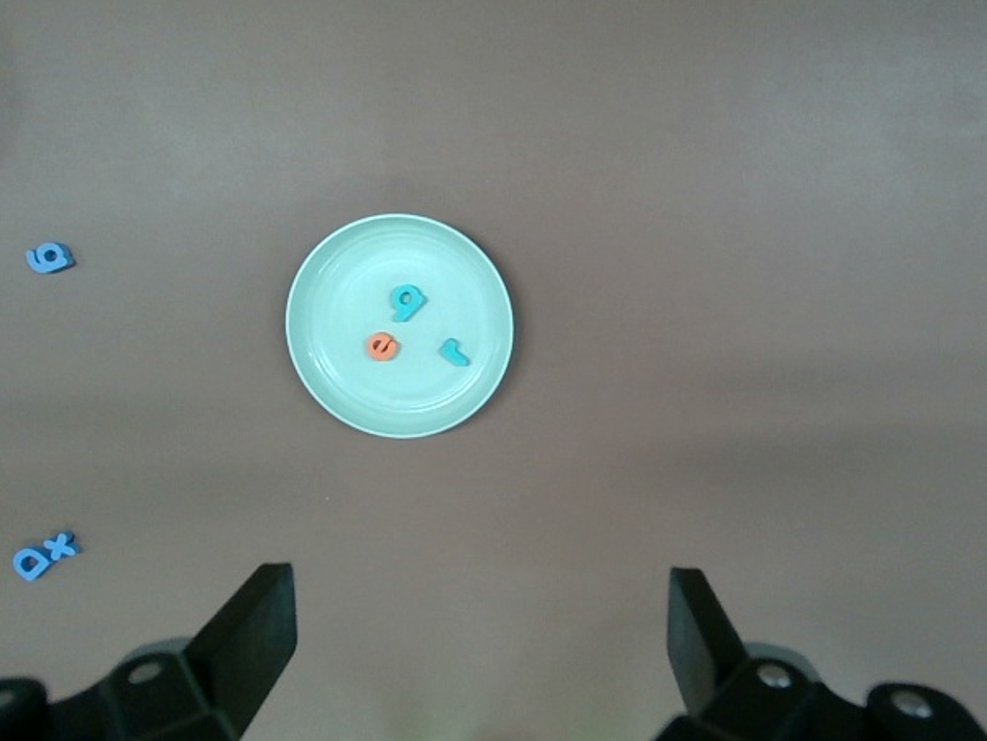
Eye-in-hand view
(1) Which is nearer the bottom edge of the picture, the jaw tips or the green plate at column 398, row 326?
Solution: The jaw tips.
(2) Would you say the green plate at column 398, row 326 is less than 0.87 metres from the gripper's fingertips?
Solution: Yep.
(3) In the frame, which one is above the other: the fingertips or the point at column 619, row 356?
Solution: The point at column 619, row 356.
